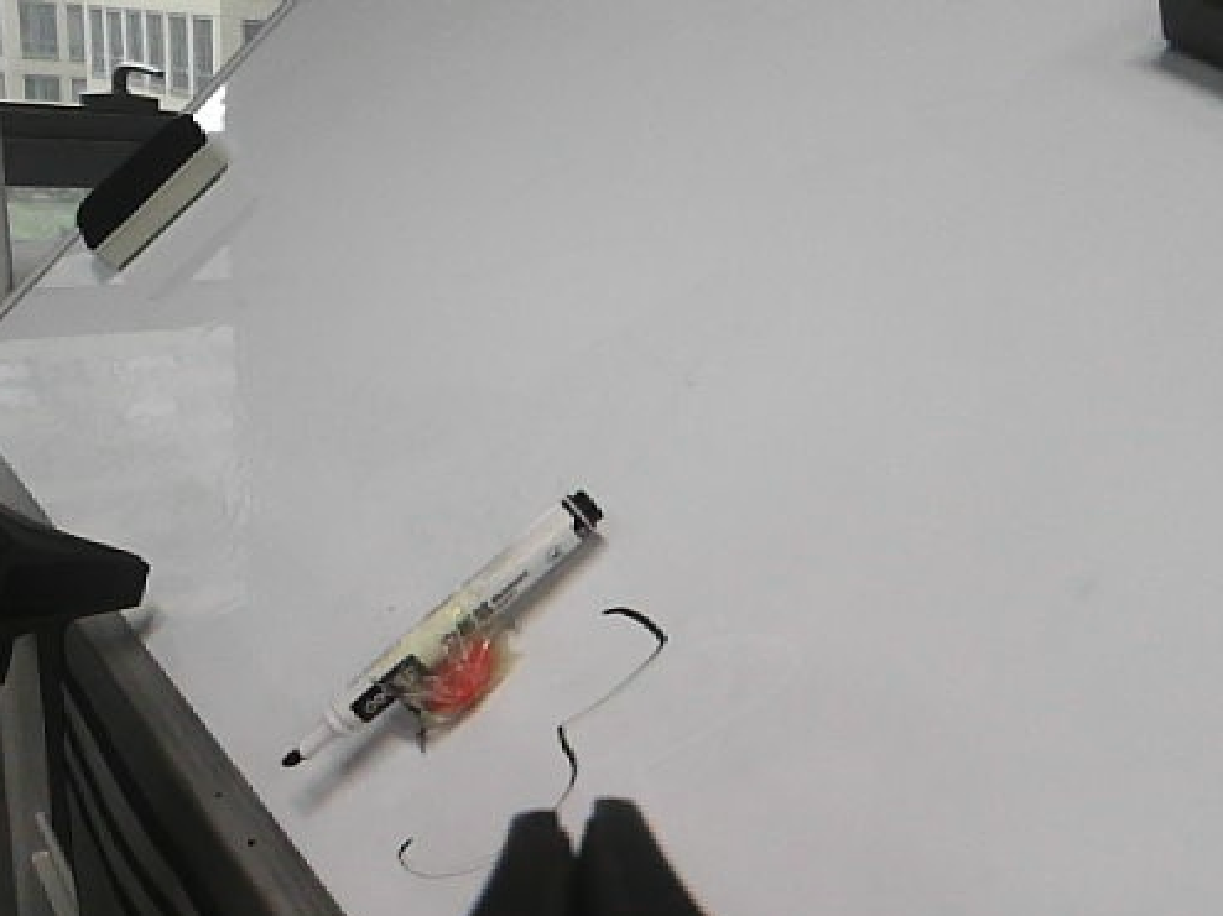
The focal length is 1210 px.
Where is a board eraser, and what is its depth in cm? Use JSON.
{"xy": [169, 172], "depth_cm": 80.5}
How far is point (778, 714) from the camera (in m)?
0.354
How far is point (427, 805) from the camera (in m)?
0.402
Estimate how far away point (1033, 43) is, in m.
0.453
